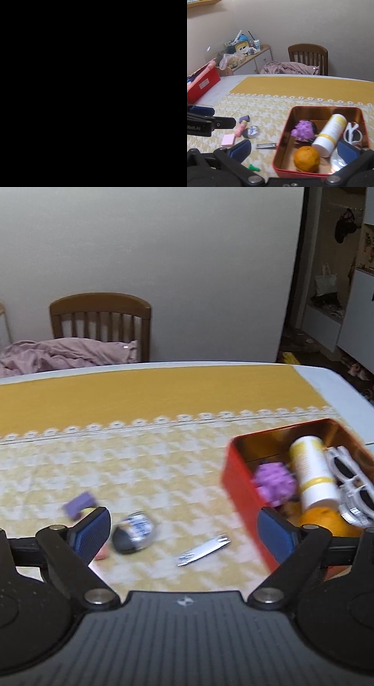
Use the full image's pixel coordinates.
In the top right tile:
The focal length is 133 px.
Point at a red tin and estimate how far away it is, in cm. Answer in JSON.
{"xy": [362, 124], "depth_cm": 27.7}
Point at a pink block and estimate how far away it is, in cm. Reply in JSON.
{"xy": [228, 140], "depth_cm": 35.6}
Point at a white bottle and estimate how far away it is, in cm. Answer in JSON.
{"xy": [330, 135], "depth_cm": 27.3}
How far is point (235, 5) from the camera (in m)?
0.999
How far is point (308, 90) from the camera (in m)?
0.514
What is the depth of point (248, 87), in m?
0.625
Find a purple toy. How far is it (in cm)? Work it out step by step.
Position in the image: (302, 129)
Edges: (302, 120), (302, 140)
Size in the image = 140 - 120 = 20 px
Actual size ≈ 4.7 cm
Distance from the camera = focal length · actual size / size in the image = 133 · 4.7 / 20 = 31.3 cm
